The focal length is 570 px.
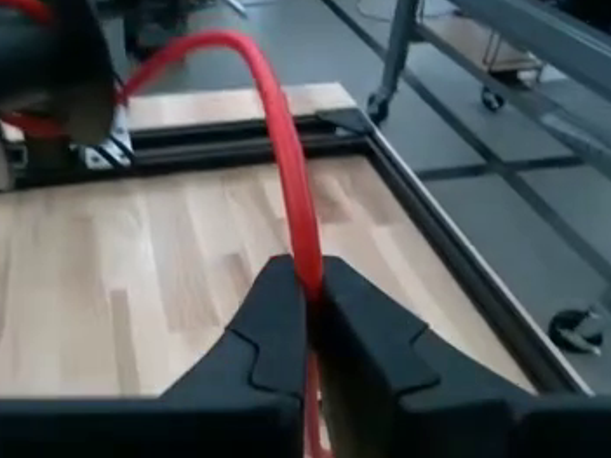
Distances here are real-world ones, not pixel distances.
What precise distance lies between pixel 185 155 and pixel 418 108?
2.032 m

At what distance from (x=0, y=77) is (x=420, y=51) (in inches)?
120.84

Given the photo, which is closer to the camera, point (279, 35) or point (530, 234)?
point (530, 234)

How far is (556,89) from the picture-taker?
1.673 meters

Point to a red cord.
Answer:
(288, 150)

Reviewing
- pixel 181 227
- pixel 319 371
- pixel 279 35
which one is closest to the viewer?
pixel 319 371

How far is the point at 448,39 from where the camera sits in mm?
1932

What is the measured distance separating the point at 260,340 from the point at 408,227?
0.547 m

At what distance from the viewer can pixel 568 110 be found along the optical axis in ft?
5.060

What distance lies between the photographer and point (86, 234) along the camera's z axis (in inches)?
21.16

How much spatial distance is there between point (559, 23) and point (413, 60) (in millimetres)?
1553

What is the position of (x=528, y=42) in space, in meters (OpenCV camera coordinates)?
(0.569, -0.481, 1.478)

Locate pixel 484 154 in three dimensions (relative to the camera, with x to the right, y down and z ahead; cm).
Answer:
(69.8, -29.8, 228.0)

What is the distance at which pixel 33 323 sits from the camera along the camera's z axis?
1.485 ft

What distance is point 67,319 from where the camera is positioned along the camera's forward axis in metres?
0.459

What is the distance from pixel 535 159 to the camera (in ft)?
7.543

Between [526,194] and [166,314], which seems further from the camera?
[526,194]

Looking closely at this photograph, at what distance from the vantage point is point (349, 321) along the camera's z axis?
0.079 m
